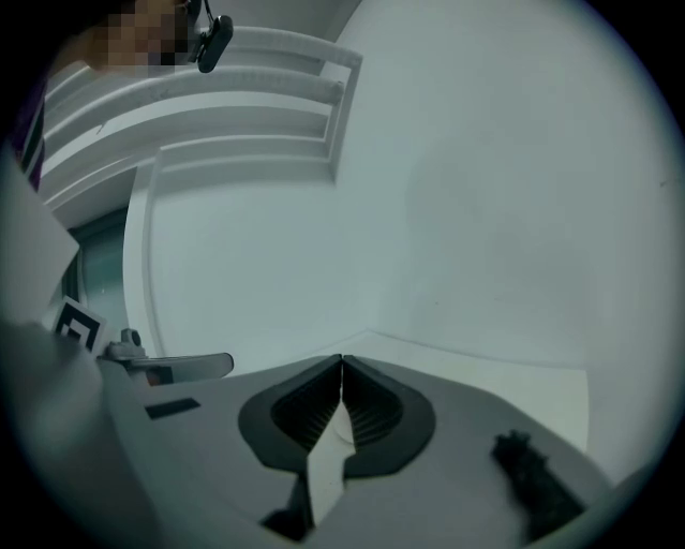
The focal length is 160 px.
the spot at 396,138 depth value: 44 centimetres.
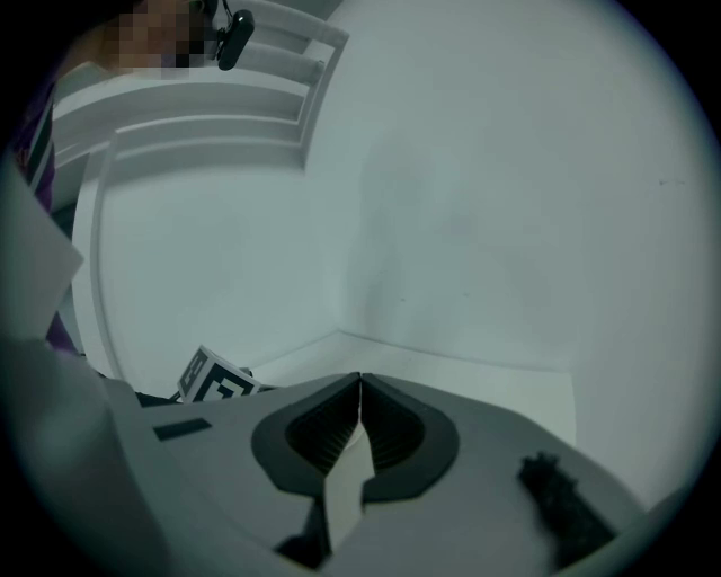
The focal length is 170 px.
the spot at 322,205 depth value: 67 centimetres.
